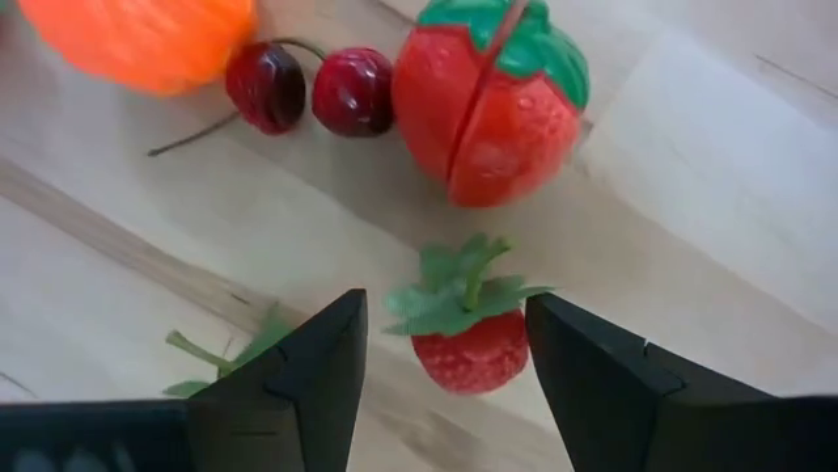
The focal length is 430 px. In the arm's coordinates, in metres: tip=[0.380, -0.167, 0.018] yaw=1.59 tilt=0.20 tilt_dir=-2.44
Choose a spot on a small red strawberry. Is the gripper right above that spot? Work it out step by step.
Small red strawberry: pixel (468, 348)
Going straight down, the gripper lands at: (459, 289)
Error right in the image ~ 0.003 m
Error up in the image ~ -0.013 m
Image right, in the arm's axes = (cos(yaw), sin(yaw)) = (cos(1.59), sin(1.59)) = (-0.019, 1.000)
Image up, in the arm's axes = (-sin(yaw), cos(yaw)) = (-1.000, -0.019)
Move = error right * image right + error up * image up = 0.003 * (-0.019, 1.000) + (-0.013) * (-1.000, -0.019) = (0.013, 0.003) m
Goal = tip + move = (0.380, -0.167) + (0.013, 0.003) = (0.393, -0.164) m
Distance to move = sqrt(0.013**2 + 0.003**2) = 0.013 m
Lined up (within 0.02 m)? 0.013 < 0.02, so yes
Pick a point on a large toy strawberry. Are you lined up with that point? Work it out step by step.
Large toy strawberry: pixel (491, 97)
Going straight down, the gripper lands at: (459, 289)
Error right in the image ~ 0.006 m
Error up in the image ~ 0.049 m
Image right, in the arm's axes = (cos(yaw), sin(yaw)) = (cos(1.59), sin(1.59)) = (-0.019, 1.000)
Image up, in the arm's axes = (-sin(yaw), cos(yaw)) = (-1.000, -0.019)
Move = error right * image right + error up * image up = 0.006 * (-0.019, 1.000) + 0.049 * (-1.000, -0.019) = (-0.049, 0.005) m
Goal = tip + move = (0.380, -0.167) + (-0.049, 0.005) = (0.331, -0.162) m
Distance to move = sqrt((-0.049)**2 + 0.005**2) = 0.049 m
Lined up (within 0.02 m)? 0.049 >= 0.02, so no
